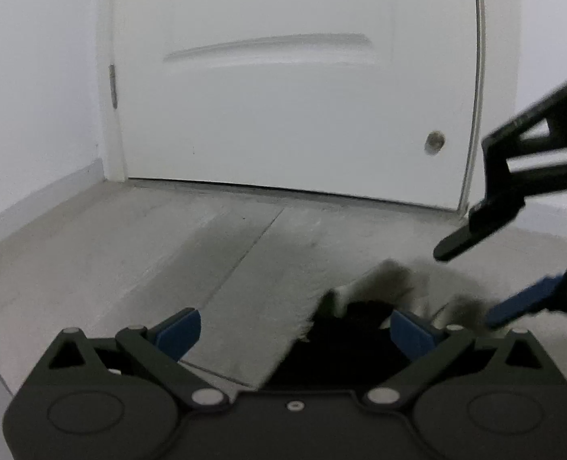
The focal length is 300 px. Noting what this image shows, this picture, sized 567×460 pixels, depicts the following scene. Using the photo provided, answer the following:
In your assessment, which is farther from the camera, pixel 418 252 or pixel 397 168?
pixel 397 168

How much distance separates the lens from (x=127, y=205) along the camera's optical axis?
1.885ft

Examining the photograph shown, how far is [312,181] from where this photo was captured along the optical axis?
1.839 ft

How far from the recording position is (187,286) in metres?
0.352

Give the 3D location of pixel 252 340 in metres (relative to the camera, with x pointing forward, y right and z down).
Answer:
(0.280, -0.032, 0.108)

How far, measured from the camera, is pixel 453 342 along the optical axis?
0.247 feet

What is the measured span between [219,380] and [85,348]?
0.641 feet

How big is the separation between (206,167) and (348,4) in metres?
0.433

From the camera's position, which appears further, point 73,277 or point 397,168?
point 397,168

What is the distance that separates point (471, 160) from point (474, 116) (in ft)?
0.255

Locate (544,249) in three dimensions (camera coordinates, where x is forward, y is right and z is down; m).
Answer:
(0.382, 0.463, 0.033)

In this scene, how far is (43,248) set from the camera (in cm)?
41.7

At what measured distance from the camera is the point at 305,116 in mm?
506

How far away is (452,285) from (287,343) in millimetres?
224

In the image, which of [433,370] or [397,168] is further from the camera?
[397,168]

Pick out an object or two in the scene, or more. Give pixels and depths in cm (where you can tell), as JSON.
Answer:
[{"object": "closed white door", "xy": [291, 97], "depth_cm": 49.8}, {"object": "blurred dark shoe", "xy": [366, 319]}]

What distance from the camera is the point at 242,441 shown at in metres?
0.043

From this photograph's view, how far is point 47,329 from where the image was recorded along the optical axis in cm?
25.1
